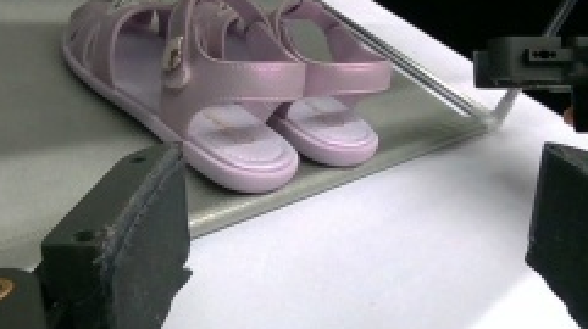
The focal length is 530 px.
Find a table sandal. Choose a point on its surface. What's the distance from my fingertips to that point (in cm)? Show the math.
Where the fingertips would meet: at (359, 176), depth: about 11.4 cm
Table sandal: at (147, 52), depth: about 32.1 cm
Ahead = object depth - fingertip depth = 32.1 - 11.4 = 20.7 cm
Right of the fingertips: about -11.1 cm
Down from the fingertips: about -6.2 cm
Straight-line distance = sqrt(ahead^2 + right^2 + down^2) = sqrt(20.7^2 + (-11.1)^2 + (-6.2)^2) = 24.3 cm
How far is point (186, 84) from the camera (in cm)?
23.7
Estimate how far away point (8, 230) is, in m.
0.195
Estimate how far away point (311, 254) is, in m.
0.245
